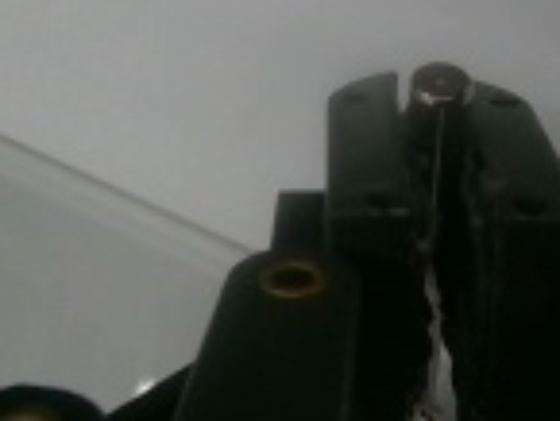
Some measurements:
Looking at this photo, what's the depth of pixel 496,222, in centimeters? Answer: 7.7
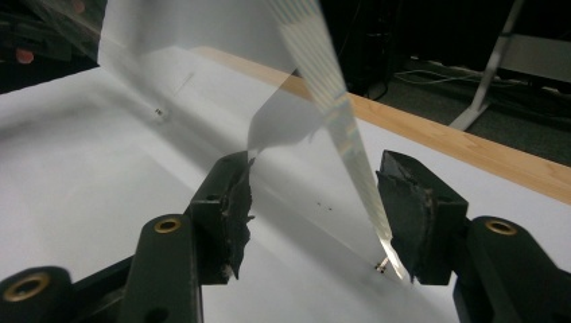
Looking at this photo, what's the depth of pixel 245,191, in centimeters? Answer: 9.0
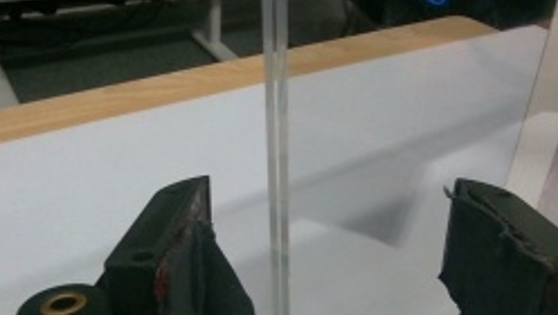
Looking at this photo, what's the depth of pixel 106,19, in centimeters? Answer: 206.7
